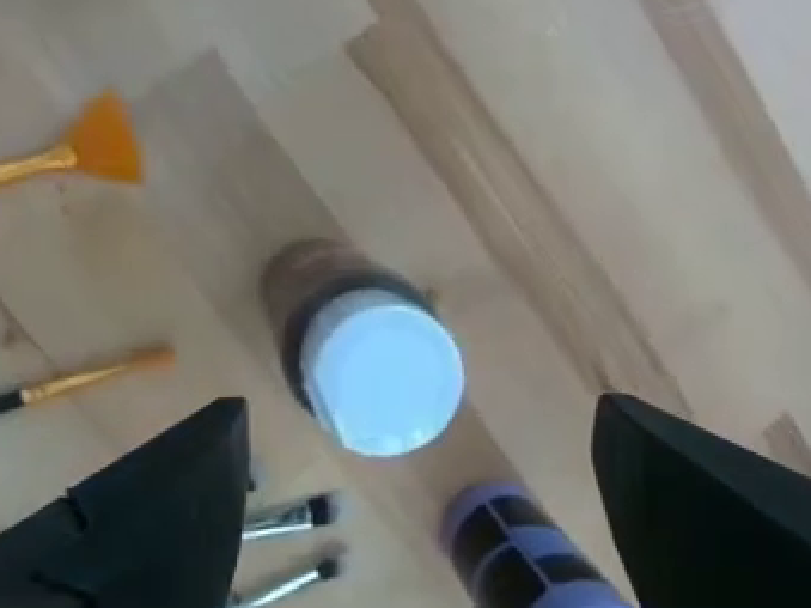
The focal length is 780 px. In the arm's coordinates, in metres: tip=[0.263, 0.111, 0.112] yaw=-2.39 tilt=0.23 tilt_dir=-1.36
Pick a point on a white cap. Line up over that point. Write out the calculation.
White cap: at (369, 367)
Where the gripper would land: (410, 387)
Offset right in the picture ≈ -0.007 m
Offset up in the picture ≈ 0.004 m
Picture right, in the arm's axes = (cos(yaw), sin(yaw)) = (cos(-2.39), sin(-2.39)) = (-0.731, -0.683)
Picture up, in the arm's axes = (-sin(yaw), cos(yaw)) = (0.683, -0.731)
Move = offset right * picture right + offset up * picture up = -0.007 * (-0.731, -0.683) + 0.004 * (0.683, -0.731) = (0.008, 0.002) m
New position = tip + move = (0.263, 0.111) + (0.008, 0.002) = (0.271, 0.113) m
Distance to move = sqrt(0.008^2 + 0.002^2) = 0.008 m
Lined up before moving (within 0.02 m)? 0.008 < 0.02, so yes
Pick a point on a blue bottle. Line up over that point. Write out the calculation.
Blue bottle: at (549, 592)
Where the gripper would land: (410, 387)
Offset right in the picture ≈ 0.042 m
Offset up in the picture ≈ -0.064 m
Picture right, in the arm's axes = (cos(yaw), sin(yaw)) = (cos(-2.39), sin(-2.39)) = (-0.731, -0.683)
Picture up, in the arm's axes = (-sin(yaw), cos(yaw)) = (0.683, -0.731)
Move = offset right * picture right + offset up * picture up = 0.042 * (-0.731, -0.683) + (-0.064) * (0.683, -0.731) = (-0.074, 0.018) m
New position = tip + move = (0.263, 0.111) + (-0.074, 0.018) = (0.189, 0.129) m
Distance to move = sqrt((-0.074)^2 + 0.018^2) = 0.076 m
Lined up before moving (within 0.02 m)? 0.076 >= 0.02, so no
